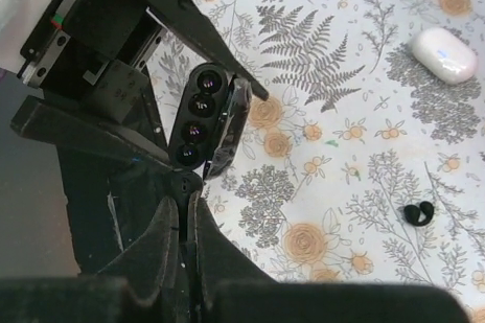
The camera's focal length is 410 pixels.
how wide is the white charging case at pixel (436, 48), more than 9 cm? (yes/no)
no
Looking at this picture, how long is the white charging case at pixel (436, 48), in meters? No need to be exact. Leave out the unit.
0.07
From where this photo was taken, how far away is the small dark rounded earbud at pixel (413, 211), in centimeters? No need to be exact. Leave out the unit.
38
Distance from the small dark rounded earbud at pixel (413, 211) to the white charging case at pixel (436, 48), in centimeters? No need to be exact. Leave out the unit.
17
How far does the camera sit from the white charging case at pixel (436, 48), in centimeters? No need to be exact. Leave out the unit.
41
